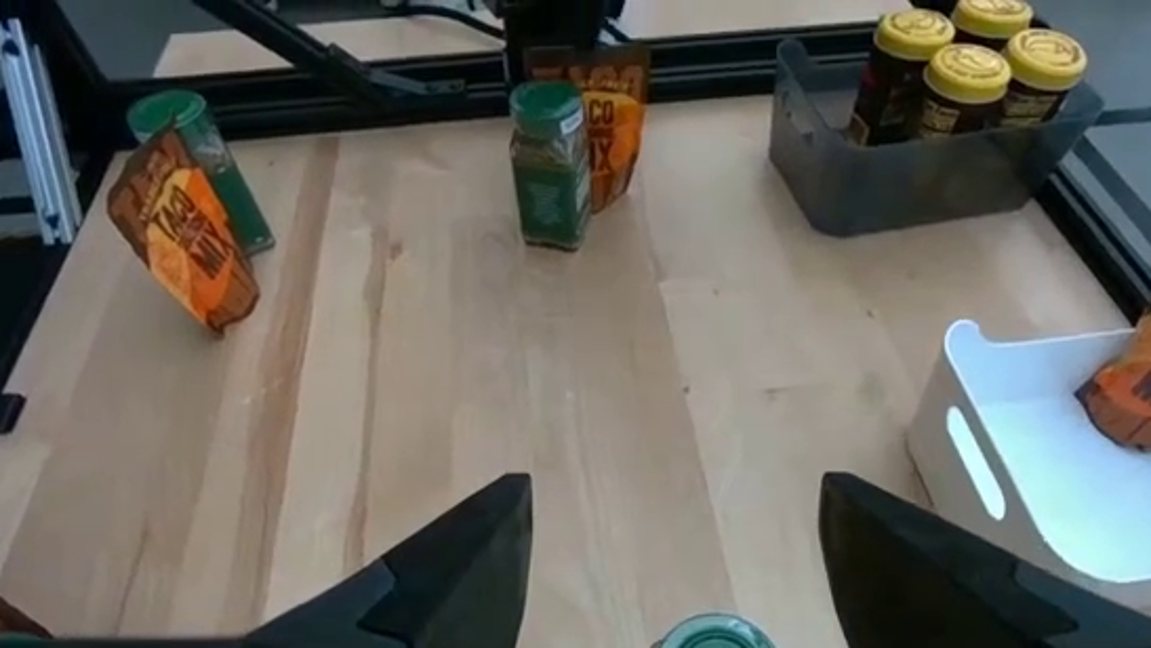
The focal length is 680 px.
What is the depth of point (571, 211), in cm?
45.9
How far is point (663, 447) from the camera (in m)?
0.39
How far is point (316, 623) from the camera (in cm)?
6.0
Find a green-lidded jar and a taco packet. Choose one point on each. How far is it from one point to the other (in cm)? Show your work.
Green-lidded jar: at (550, 144), depth: about 41.6 cm
Taco packet: at (167, 211), depth: about 39.2 cm
Difference in the image plane: about 22.5 cm
Depth difference = 41.6 - 39.2 = 2.4 cm
Distance = sqrt(difference in the image plane^2 + depth difference^2) = sqrt(22.5^2 + 2.4^2) = 22.6 cm
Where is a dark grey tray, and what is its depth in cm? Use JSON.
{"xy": [914, 181], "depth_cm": 45.6}
